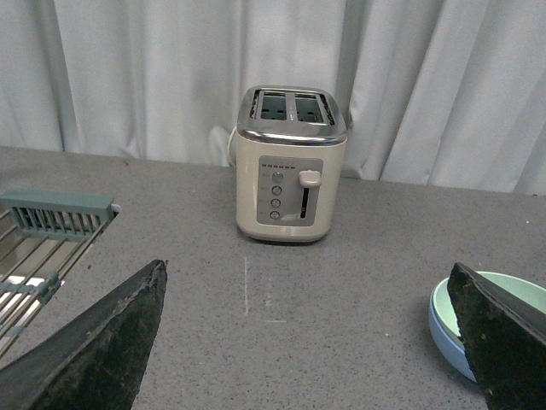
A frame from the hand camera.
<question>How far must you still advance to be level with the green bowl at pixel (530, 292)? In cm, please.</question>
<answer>21</answer>
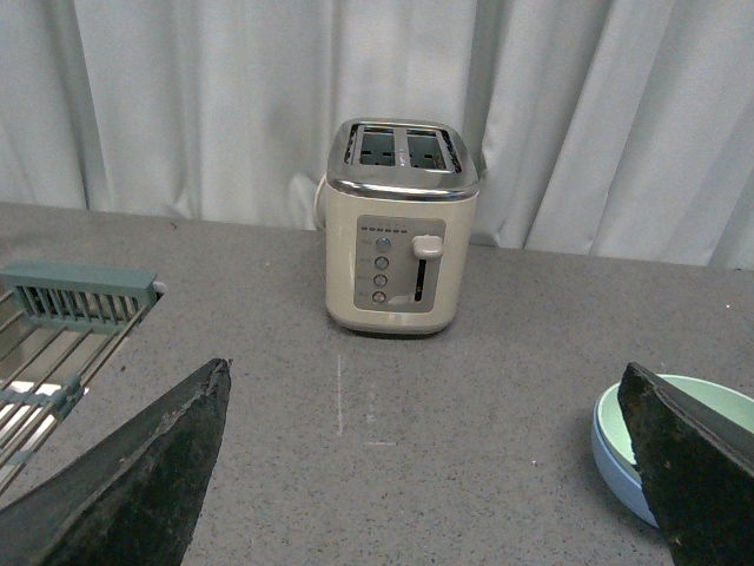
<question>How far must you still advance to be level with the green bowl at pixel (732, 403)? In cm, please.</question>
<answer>21</answer>
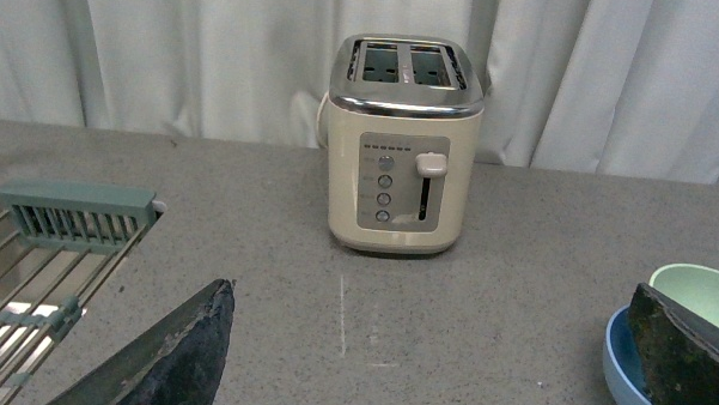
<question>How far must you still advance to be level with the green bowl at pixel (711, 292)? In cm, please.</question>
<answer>25</answer>
